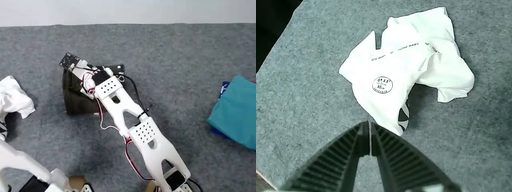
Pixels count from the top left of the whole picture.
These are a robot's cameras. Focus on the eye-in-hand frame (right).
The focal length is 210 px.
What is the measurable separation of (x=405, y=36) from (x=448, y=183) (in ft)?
0.90

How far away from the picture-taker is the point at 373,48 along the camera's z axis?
0.35 meters

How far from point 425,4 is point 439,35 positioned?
0.08 metres

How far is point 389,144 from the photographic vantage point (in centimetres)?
11.1

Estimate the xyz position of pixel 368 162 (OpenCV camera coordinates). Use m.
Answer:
(-0.024, 0.100, 0.325)

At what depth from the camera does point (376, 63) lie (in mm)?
296

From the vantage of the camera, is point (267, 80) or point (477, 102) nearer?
point (477, 102)

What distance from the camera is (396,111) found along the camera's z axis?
0.844ft

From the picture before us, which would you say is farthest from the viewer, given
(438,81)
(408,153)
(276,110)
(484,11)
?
(276,110)

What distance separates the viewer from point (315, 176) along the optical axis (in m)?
0.09

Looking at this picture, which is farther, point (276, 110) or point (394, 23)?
point (276, 110)

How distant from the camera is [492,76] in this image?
30.8cm

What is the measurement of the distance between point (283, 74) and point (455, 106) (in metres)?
0.31

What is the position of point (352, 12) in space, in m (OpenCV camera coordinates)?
(-0.056, -0.153, 0.388)

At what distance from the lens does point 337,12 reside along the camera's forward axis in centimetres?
39.6

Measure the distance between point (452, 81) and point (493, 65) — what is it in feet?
0.24

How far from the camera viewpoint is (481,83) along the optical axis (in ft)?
1.02
